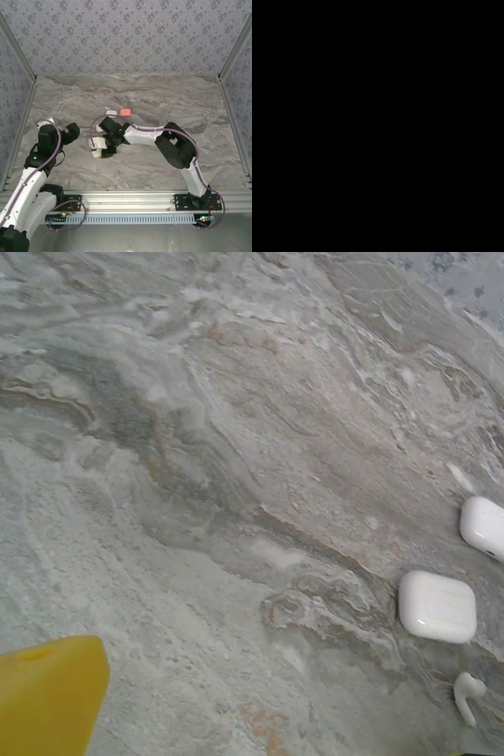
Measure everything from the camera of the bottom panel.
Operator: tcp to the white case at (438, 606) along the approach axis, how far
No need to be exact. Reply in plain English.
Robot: Counting only the direction the gripper points, the white case at (438, 606) is ahead of the jaw tips by 15 cm.
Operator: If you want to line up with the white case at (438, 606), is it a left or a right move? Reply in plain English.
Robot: Compared with the jaws, the white case at (438, 606) is off to the right.
